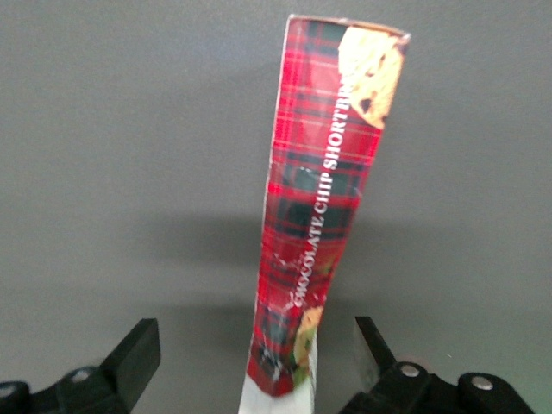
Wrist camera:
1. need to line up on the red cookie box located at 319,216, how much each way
The offset is 28 mm to the right and 55 mm up.
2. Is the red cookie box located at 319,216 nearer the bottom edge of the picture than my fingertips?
No.
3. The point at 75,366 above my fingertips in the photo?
No.
